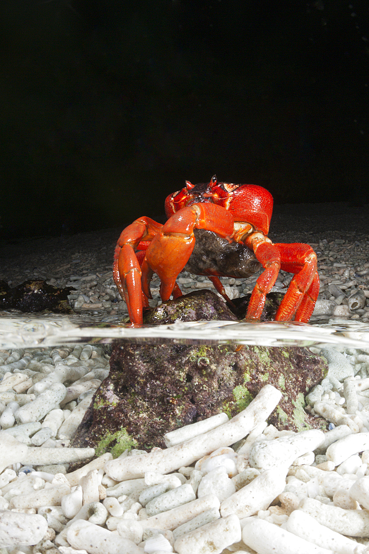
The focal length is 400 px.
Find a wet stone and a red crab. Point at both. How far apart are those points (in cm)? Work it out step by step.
Wet stone: pixel (192, 390), depth ≈ 29.9 cm
Red crab: pixel (224, 227), depth ≈ 38.2 cm
Offset across the image ≈ 13.6 cm
Depth offset = 38.2 - 29.9 = 8.3 cm
Total distance = √(offset across the image² + depth offset²) = √(13.6² + 8.3²) = 15.9 cm
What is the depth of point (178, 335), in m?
0.318
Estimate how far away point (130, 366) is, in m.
0.309
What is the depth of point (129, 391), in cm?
30.5
